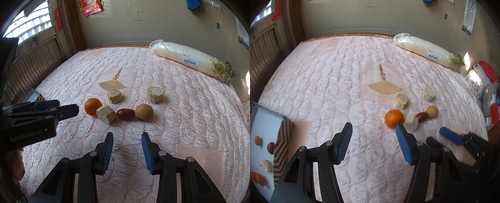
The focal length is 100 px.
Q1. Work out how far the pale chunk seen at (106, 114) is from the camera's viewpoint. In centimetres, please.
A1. Approximately 14.3 centimeters.

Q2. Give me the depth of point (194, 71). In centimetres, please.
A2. I'd estimate 23.6 centimeters.

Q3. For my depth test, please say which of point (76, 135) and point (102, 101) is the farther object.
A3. Point (102, 101) is deeper.

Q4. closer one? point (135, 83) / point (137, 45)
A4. Point (135, 83), by the look of it.

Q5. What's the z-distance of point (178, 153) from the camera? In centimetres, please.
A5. Somewhere near 11.3 centimeters.

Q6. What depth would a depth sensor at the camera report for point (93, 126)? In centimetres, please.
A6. Close to 15.9 centimeters.

